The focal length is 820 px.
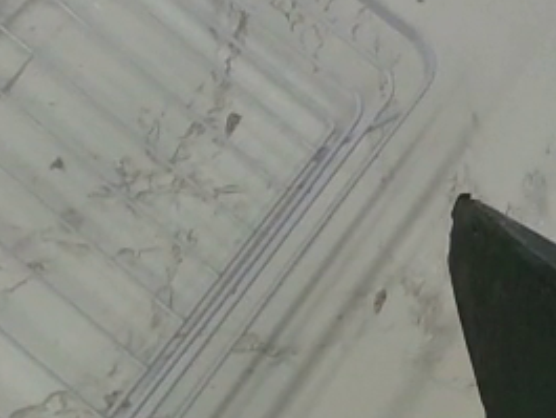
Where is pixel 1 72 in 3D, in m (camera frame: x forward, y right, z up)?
(0.447, -0.156, 0.076)

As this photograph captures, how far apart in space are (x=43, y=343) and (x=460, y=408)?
0.224 metres

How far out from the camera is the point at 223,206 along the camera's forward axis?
1.501 ft

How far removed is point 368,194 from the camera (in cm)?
47.8

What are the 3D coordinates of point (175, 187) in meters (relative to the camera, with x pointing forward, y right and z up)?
(0.454, -0.057, 0.012)

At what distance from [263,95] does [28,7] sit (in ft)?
0.479

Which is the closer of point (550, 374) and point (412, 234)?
point (550, 374)

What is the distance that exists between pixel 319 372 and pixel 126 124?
17.0cm

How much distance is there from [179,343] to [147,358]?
0.018m

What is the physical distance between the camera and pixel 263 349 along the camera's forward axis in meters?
0.445

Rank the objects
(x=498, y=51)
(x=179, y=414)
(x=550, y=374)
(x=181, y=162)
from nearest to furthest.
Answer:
(x=550, y=374) → (x=179, y=414) → (x=181, y=162) → (x=498, y=51)

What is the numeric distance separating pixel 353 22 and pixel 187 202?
6.12 inches

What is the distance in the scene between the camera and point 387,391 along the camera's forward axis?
17.89 inches

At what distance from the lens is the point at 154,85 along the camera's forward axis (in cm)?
46.5

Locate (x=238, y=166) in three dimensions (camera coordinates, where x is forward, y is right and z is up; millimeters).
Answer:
(465, -23, 24)

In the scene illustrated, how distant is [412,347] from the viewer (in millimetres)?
463

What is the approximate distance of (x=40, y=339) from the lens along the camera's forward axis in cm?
42.2

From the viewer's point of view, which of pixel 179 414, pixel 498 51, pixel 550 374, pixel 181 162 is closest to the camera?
pixel 550 374

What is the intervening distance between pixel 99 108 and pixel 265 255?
0.405 ft

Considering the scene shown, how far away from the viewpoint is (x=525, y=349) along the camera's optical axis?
0.388ft

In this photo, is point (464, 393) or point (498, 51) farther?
point (498, 51)

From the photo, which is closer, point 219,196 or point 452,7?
point 219,196

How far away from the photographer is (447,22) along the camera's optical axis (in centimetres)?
51.6
